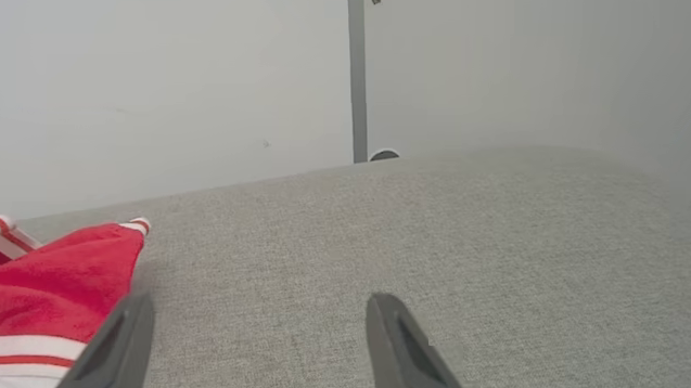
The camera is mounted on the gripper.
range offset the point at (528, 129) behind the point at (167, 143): 16 cm
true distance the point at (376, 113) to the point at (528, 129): 20 cm
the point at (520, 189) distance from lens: 38 cm
